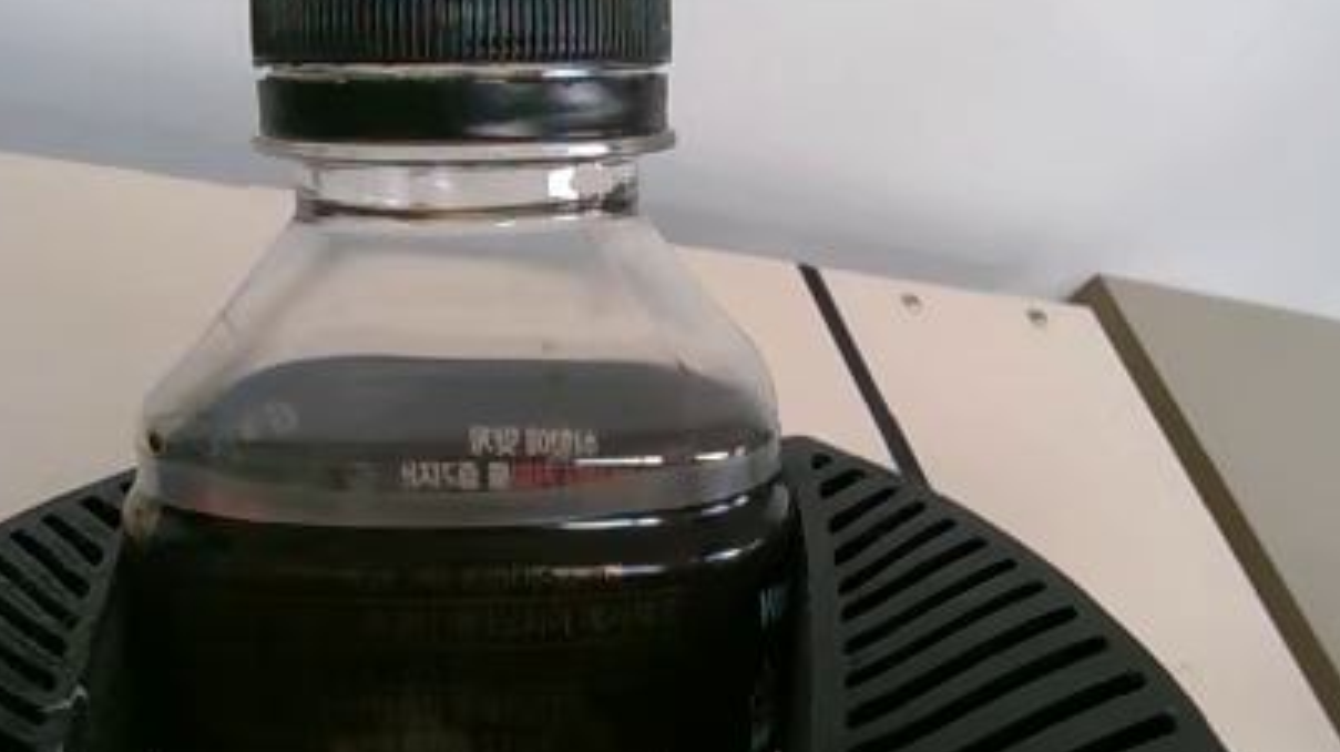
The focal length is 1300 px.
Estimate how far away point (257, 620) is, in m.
0.101
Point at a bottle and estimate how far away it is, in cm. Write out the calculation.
Position in the image: (460, 507)
Opposite edges: (134, 615), (783, 615)
Apparent size = 783 − 134 = 649 px
Actual size ≈ 5.4 cm
Depth = focal length × actual size ÷ apparent size = 1300 × 5.4 ÷ 649 = 10.8 cm
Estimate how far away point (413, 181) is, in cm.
10.8
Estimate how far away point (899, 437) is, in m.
0.719
